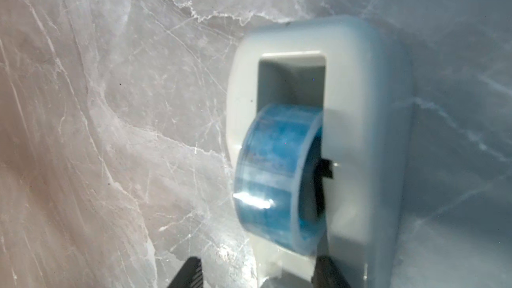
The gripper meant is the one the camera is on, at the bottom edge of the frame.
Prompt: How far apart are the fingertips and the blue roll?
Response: 0.042 m.

